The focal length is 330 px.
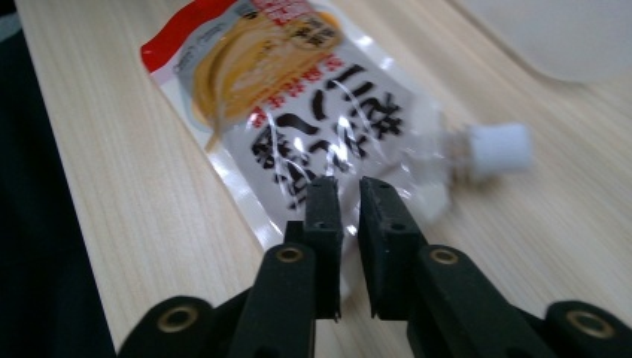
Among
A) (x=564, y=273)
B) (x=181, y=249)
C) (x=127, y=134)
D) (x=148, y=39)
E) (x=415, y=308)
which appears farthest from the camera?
(x=148, y=39)

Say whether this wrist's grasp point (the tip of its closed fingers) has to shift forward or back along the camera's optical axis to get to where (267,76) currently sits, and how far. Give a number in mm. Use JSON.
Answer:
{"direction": "forward", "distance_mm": 24}

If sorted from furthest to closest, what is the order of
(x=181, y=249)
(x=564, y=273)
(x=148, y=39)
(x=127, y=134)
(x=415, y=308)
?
(x=148, y=39), (x=127, y=134), (x=181, y=249), (x=564, y=273), (x=415, y=308)

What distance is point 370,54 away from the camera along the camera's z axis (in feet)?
0.484

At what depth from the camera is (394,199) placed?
0.085 m

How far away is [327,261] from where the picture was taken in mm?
73

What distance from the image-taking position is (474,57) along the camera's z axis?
0.479ft

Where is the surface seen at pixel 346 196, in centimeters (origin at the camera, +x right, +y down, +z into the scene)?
(0.9, 0.5, 10.0)

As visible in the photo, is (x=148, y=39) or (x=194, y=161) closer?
(x=194, y=161)

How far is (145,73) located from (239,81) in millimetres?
70

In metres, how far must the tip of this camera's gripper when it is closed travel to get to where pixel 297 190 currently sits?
0.015

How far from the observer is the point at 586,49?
0.443ft

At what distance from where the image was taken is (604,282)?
10.9 cm

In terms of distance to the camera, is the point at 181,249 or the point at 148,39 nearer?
the point at 181,249

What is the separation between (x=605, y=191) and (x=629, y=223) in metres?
0.013

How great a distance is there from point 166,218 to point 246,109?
0.197ft

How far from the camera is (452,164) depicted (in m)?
0.128

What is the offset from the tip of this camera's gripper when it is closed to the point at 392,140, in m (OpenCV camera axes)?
(0.020, -0.021, 0.007)

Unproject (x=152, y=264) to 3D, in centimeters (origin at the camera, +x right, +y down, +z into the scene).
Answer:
(-6.9, 3.6, 13.6)

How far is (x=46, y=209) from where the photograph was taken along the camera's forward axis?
0.709 feet

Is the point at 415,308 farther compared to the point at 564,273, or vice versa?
the point at 564,273

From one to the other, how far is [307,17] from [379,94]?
5.5cm

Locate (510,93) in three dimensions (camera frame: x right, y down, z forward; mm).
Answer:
(83, -37, 138)

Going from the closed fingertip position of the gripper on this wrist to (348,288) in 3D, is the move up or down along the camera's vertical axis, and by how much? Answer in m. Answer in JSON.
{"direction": "down", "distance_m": 0.029}

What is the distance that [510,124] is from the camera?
5.24 inches

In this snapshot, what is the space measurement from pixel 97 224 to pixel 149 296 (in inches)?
1.74

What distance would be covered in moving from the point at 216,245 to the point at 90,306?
0.445 feet
